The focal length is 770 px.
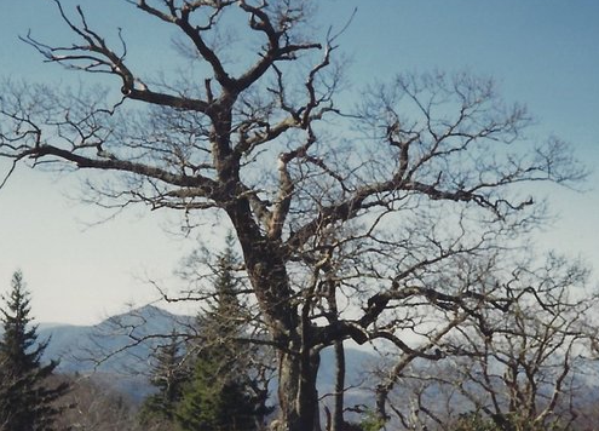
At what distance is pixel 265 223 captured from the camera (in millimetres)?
9908

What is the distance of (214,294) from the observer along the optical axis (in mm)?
9270

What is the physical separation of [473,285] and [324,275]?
189 cm

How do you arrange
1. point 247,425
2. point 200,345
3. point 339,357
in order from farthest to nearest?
point 247,425
point 339,357
point 200,345

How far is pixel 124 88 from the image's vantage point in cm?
918

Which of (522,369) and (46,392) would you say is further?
(46,392)

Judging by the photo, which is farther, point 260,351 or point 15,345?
point 15,345

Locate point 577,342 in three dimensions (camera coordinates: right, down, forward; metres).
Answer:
(3.75, 1.71, 10.40)

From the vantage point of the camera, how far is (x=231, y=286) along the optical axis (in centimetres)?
960

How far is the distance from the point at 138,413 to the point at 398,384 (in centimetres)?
2247

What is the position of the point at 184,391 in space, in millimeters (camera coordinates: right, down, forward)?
(-3366, 5155, 22311)

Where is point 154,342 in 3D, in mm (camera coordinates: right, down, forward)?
(-1789, 1558, 9409)

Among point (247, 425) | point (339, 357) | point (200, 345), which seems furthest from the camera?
point (247, 425)

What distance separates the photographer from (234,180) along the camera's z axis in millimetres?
9616

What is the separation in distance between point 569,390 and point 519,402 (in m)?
1.44

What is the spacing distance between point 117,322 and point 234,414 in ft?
40.3

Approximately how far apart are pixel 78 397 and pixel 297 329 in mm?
29090

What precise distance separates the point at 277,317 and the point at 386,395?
2628mm

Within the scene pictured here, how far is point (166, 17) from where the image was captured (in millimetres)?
9036

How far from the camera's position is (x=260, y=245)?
9.56 m

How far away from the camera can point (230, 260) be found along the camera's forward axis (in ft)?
31.7

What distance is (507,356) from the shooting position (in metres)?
9.78
